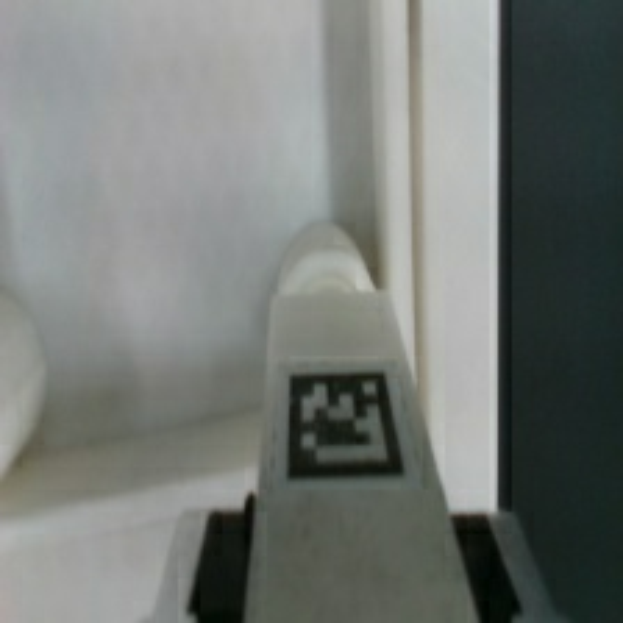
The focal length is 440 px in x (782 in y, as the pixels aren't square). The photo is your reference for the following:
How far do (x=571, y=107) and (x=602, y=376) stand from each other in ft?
0.186

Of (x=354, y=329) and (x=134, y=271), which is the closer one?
(x=354, y=329)

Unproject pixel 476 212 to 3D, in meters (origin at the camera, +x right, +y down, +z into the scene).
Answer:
(0.044, -0.015, 0.121)

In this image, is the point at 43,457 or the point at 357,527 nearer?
the point at 357,527

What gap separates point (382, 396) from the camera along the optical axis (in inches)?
3.16

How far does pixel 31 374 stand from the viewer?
0.142 metres

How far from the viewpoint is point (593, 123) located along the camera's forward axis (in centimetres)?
14.6

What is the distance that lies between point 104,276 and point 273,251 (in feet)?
0.185

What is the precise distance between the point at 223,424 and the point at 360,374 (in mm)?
79

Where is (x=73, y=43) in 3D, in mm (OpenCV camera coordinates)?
(-75, -46, 136)

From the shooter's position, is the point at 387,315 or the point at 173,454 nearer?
the point at 387,315

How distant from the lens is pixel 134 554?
0.133m

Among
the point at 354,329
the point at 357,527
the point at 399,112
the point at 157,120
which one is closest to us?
the point at 357,527

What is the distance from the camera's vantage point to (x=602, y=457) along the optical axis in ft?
0.539

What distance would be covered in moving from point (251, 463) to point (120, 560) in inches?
1.69

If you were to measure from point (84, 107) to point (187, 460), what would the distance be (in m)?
0.071

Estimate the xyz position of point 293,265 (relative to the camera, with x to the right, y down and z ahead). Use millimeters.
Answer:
(-7, -7, 126)

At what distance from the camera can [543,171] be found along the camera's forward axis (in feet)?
0.486

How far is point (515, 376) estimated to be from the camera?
159 mm

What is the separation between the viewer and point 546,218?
15.0 centimetres

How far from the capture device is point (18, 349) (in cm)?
13.9

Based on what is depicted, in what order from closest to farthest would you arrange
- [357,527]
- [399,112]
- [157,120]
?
[357,527], [399,112], [157,120]

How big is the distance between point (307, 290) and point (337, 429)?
50 mm
